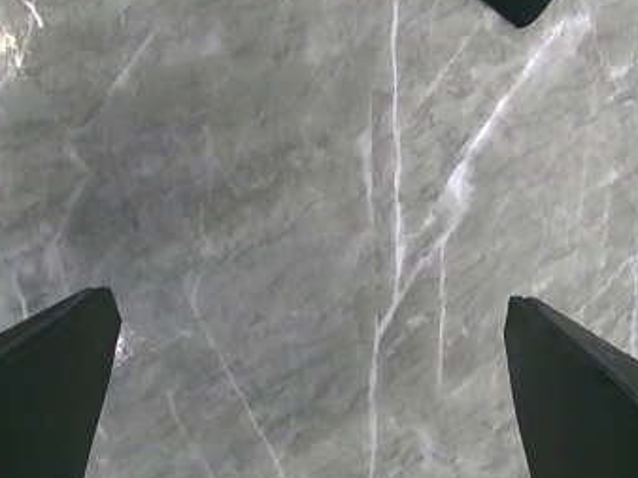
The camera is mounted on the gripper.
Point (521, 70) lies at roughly 29 cm from the camera.
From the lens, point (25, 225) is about 23 cm away.
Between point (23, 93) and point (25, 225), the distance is 4 cm.
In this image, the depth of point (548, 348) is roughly 12 cm.
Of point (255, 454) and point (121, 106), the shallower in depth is point (121, 106).
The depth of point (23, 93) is 23 cm.
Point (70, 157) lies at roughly 24 cm from the camera.
